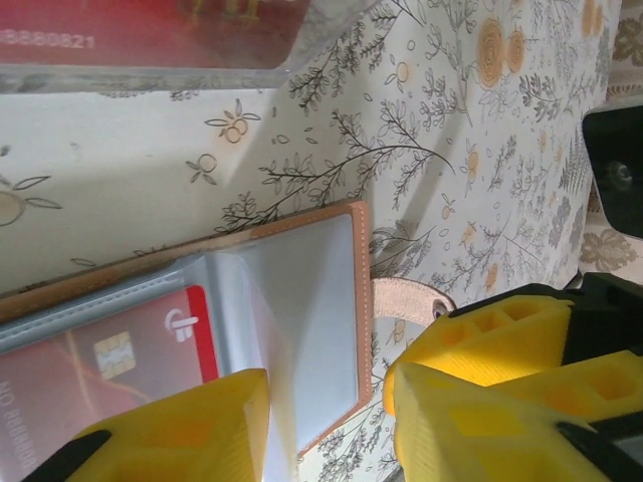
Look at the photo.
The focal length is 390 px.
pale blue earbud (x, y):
Not in frame.
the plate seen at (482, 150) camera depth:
Can't see any plate.
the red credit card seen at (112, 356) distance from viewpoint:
3.9 inches.
